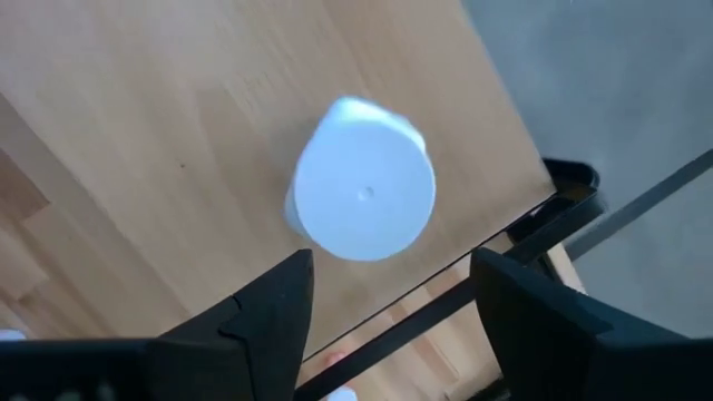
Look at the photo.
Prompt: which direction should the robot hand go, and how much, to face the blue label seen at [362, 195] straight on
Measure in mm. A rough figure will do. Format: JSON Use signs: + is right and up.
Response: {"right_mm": -11, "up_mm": 23}

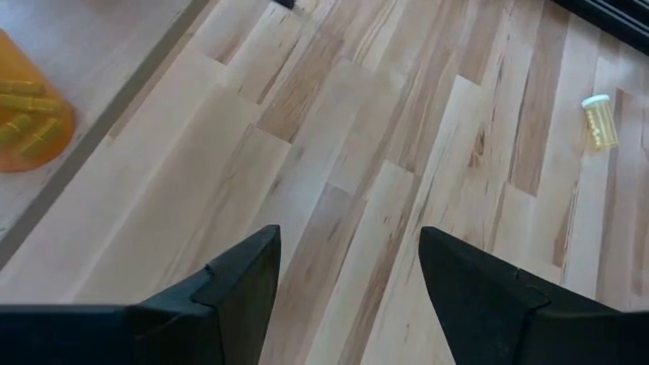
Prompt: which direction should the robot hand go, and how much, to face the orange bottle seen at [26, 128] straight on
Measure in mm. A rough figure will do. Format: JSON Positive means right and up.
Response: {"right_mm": -123, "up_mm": 34}

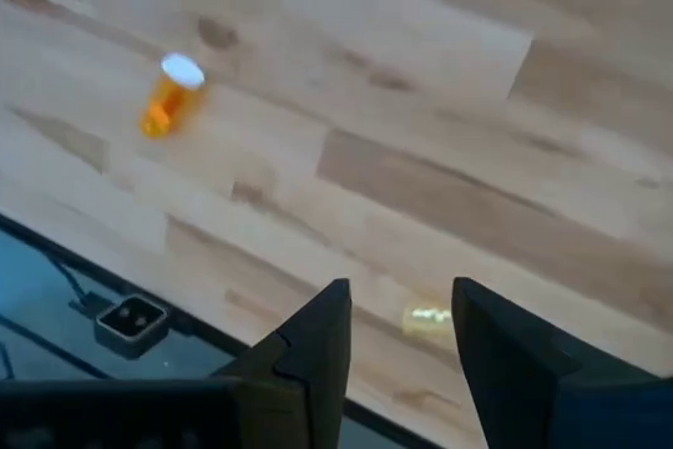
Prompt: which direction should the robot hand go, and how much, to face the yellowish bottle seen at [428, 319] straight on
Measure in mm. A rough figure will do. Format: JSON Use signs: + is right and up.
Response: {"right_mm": 33, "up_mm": -119}

